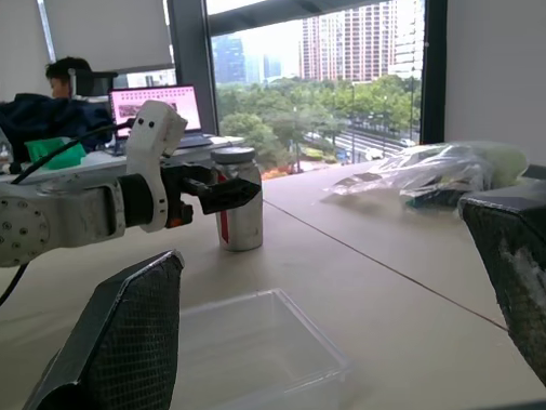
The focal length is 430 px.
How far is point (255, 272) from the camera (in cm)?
41.9
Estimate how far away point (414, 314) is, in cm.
33.0
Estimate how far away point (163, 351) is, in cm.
8.4
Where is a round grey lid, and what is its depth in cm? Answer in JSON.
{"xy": [230, 155], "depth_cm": 46.1}
